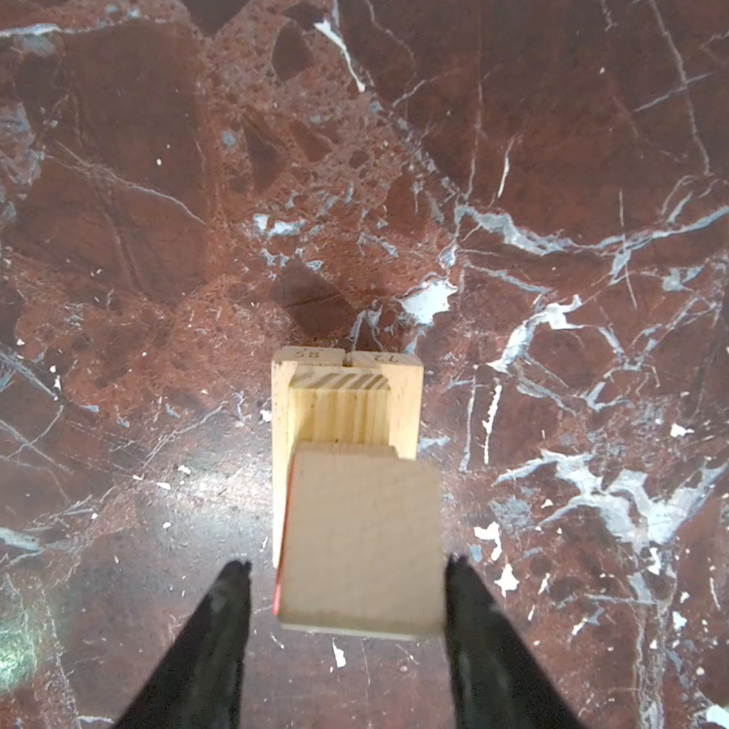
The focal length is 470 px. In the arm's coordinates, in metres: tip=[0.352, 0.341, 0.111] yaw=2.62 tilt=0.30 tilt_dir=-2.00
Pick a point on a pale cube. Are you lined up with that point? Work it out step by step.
Pale cube: pixel (359, 539)
Spot straight below the gripper: (336, 584)
Gap right in the picture ≈ 0.005 m
Gap up in the picture ≈ 0.006 m
Picture right, in the arm's axes = (cos(yaw), sin(yaw)) = (cos(2.62), sin(2.62)) = (-0.867, 0.498)
Picture up, in the arm's axes = (-sin(yaw), cos(yaw)) = (-0.498, -0.867)
Move = gap right * picture right + gap up * picture up = 0.005 * (-0.867, 0.498) + 0.006 * (-0.498, -0.867) = (-0.007, -0.003) m
New position = tip + move = (0.352, 0.341) + (-0.007, -0.003) = (0.345, 0.338) m
Length of the move = sqrt((-0.007)^2 + (-0.003)^2) = 0.008 m
Lined up (within 0.02 m)? 0.008 < 0.02, so yes
